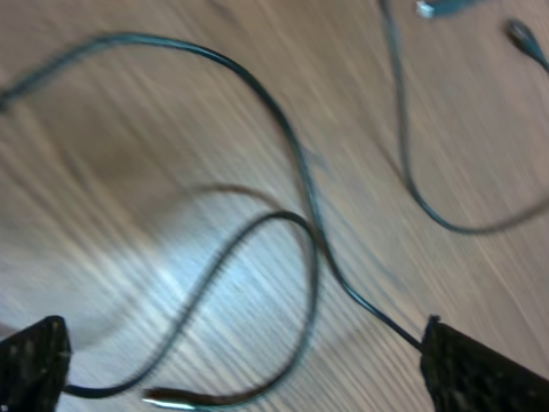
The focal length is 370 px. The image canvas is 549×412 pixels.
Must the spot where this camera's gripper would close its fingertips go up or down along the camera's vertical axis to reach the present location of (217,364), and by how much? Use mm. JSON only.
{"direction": "down", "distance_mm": 68}

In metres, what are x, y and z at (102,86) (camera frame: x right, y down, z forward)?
(-0.094, -0.065, 0.196)

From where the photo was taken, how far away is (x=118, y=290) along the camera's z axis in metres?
0.21

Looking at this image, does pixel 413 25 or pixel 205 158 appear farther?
pixel 413 25

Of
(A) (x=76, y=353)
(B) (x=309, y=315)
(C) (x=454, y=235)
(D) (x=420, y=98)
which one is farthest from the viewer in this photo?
(C) (x=454, y=235)

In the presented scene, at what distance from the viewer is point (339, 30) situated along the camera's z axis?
25.1 centimetres

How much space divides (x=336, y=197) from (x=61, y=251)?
17.5cm

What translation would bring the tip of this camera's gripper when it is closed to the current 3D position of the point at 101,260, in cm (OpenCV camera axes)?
(-9.1, -0.3, 10.8)

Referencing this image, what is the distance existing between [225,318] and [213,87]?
14.4 cm

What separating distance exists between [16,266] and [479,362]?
20.9cm

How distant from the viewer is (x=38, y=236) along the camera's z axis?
18.9 centimetres

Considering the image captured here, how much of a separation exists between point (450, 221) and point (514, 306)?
0.376 feet

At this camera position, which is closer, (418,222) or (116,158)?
(116,158)

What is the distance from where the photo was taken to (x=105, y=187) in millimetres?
201

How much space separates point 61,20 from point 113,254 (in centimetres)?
12.8

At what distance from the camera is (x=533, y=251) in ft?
1.14

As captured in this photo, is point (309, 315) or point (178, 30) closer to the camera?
point (178, 30)

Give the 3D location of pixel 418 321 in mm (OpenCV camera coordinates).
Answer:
(113, 91, 301)

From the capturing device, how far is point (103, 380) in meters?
0.21

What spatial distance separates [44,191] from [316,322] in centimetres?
19.1

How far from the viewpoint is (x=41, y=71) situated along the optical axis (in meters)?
0.18

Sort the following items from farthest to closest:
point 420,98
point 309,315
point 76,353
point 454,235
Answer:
1. point 454,235
2. point 420,98
3. point 309,315
4. point 76,353

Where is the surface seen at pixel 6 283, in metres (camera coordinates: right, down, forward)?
(-0.141, 0.041, 0.185)

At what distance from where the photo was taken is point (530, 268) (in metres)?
0.35

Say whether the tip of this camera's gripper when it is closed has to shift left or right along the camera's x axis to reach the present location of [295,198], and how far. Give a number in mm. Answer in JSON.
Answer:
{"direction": "right", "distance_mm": 21}

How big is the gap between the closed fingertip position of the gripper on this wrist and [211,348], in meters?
0.15

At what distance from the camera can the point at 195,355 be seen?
23.0 cm
